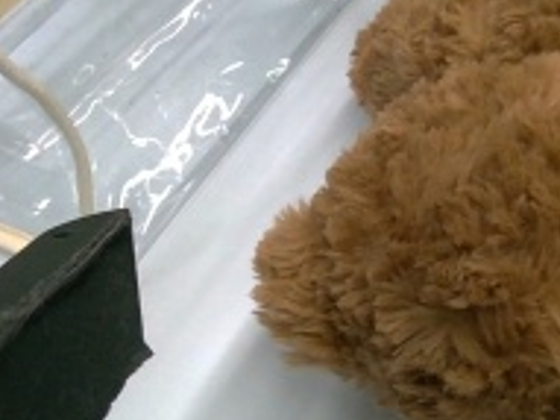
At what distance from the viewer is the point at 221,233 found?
0.303 m

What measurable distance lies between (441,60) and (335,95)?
131 mm

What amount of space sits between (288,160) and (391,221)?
0.163 m

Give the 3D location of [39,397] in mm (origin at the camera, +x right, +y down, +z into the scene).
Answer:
(-26, 21, 74)

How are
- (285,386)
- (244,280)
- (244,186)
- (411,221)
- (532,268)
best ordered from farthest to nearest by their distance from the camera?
(244,186) → (244,280) → (285,386) → (411,221) → (532,268)

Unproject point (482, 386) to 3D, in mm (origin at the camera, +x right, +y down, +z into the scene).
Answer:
(46, 40, 140)

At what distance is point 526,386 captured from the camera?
0.137 metres

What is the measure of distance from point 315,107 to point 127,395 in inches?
6.65

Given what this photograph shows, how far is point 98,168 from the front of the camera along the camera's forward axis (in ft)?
1.121

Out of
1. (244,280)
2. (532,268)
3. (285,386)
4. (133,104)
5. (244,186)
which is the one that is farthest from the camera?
(133,104)

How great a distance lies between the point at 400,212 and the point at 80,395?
9.7 cm

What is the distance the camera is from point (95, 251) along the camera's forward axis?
87mm

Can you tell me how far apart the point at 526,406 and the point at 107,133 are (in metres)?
0.276

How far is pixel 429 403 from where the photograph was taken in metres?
0.156

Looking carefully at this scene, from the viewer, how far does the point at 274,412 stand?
249mm

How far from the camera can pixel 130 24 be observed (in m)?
0.410

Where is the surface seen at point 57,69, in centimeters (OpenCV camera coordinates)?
(-13.2, -8.5, 39.6)

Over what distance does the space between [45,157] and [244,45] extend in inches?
4.99

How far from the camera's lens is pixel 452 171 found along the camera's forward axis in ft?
0.500

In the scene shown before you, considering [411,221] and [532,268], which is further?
[411,221]

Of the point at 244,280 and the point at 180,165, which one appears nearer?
the point at 244,280

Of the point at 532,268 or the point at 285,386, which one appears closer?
the point at 532,268

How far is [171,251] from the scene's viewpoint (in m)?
0.302
